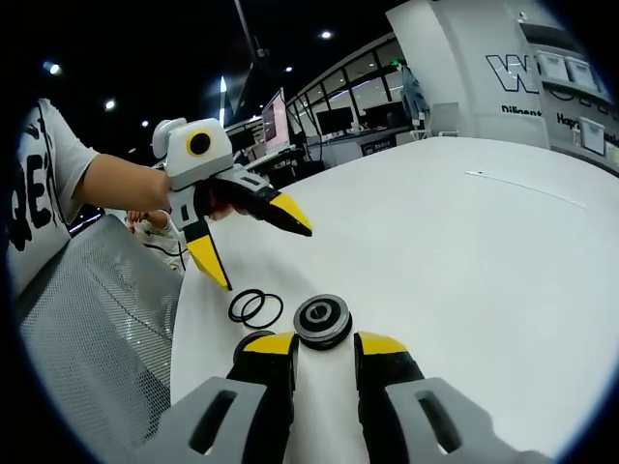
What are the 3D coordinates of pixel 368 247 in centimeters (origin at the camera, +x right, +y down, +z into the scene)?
(5.7, 1.3, 22.9)

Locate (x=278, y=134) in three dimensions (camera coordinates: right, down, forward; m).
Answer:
(-0.160, -0.410, 0.740)

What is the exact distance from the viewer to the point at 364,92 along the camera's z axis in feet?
10.23

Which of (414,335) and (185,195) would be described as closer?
(414,335)

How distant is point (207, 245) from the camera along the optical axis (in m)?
0.14

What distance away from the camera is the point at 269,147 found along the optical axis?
87.0cm

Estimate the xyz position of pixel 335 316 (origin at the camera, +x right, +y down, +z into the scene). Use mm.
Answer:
(12, 56, 136)

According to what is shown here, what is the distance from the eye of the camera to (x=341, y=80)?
3289mm

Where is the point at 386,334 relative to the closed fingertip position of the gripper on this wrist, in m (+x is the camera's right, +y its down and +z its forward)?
(0.044, 0.008, 0.002)

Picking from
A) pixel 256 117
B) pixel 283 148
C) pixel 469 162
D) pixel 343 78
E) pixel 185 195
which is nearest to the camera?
pixel 185 195

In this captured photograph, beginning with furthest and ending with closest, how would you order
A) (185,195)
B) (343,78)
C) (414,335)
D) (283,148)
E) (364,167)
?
1. (343,78)
2. (283,148)
3. (364,167)
4. (185,195)
5. (414,335)

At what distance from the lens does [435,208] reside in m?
0.26

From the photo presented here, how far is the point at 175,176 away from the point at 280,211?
11.8 centimetres

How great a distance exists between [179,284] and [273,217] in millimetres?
251

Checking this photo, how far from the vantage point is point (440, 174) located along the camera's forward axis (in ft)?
1.21

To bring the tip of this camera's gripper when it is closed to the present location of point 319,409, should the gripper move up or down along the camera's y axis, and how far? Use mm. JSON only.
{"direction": "down", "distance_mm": 43}

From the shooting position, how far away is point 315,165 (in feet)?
8.07

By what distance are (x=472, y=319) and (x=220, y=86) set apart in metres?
4.11

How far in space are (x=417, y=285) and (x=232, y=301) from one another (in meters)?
0.19

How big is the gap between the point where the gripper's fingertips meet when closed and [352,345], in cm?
2.5

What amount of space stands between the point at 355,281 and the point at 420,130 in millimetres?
2406

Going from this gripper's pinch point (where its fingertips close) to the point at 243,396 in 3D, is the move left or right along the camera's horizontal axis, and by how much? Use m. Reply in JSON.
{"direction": "left", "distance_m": 0.027}

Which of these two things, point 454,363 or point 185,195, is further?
point 185,195

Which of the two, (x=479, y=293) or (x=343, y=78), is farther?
(x=343, y=78)

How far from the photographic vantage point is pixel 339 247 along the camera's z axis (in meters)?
0.25

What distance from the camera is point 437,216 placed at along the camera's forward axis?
23.9 cm

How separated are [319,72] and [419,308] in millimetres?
4691
